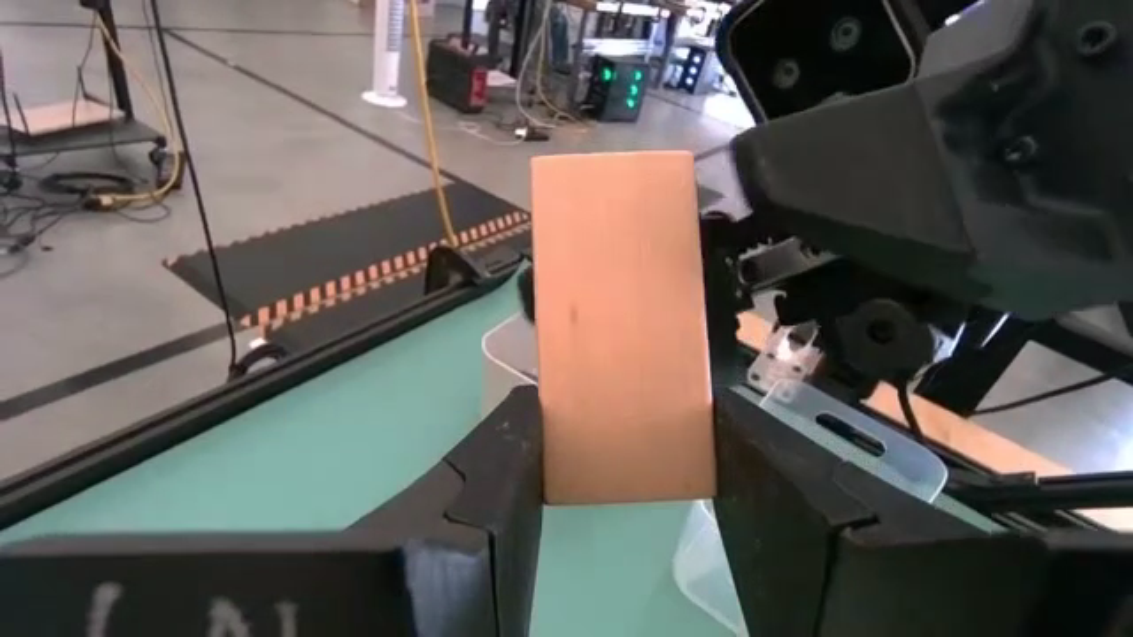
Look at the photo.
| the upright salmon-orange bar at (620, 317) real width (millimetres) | 29 |
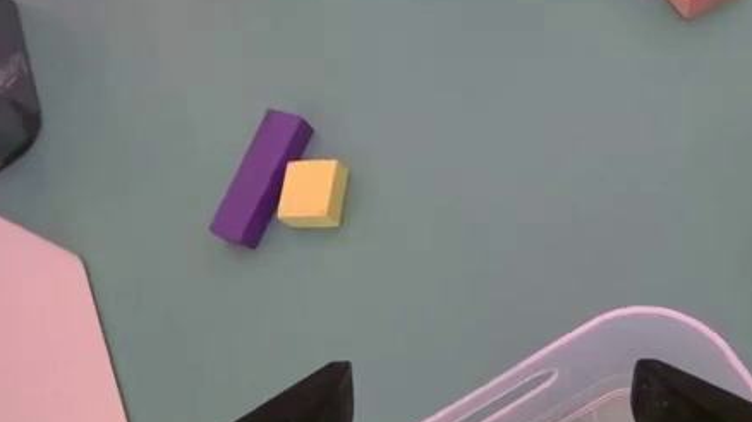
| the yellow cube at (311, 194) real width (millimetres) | 33 |
